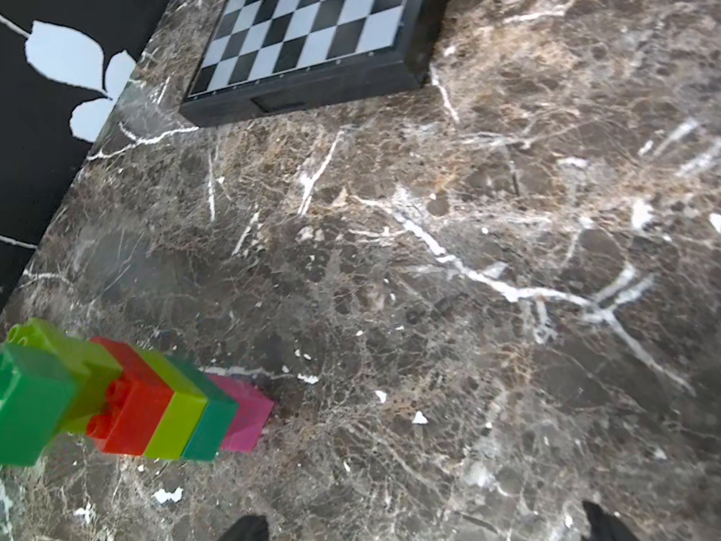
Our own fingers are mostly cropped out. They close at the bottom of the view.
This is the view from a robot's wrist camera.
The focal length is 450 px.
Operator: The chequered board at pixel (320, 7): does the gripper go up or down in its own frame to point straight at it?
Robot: up
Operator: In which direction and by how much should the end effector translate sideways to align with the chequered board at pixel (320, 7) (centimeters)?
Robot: left by 8.8 cm
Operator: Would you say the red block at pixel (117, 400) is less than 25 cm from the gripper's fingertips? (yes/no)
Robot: yes
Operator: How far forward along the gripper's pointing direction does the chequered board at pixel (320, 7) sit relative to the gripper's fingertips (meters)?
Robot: 0.367 m
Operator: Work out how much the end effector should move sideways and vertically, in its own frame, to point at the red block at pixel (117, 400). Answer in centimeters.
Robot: left by 14.1 cm, then down by 5.3 cm
